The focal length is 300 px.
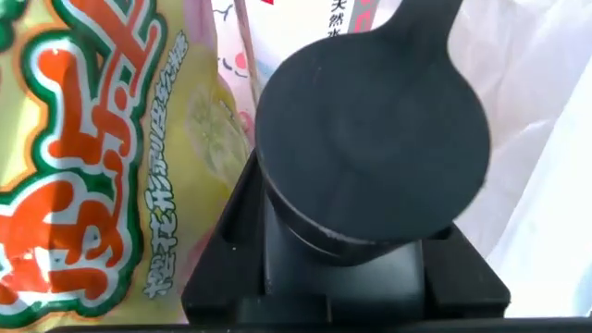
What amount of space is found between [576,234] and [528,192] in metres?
0.033

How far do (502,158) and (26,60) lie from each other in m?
0.241

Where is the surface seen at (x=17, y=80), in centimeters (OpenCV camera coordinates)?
(-4.9, -1.5, 5.2)

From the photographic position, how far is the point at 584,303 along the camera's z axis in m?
0.170

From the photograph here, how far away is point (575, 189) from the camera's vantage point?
0.611 feet

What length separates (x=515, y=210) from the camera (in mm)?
190

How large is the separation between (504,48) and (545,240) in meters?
0.133

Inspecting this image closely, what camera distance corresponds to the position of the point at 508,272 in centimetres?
17.9

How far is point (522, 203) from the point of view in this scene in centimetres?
19.0

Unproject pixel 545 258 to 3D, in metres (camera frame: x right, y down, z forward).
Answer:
(0.152, 0.057, 0.178)

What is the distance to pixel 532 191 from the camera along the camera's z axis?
19.1cm

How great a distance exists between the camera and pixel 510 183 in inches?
7.71

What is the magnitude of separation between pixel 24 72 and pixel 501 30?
261mm

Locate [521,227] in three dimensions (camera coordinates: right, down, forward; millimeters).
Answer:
(143, 39, 186)

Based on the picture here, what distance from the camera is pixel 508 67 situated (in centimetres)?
21.1

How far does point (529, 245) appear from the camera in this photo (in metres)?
0.182
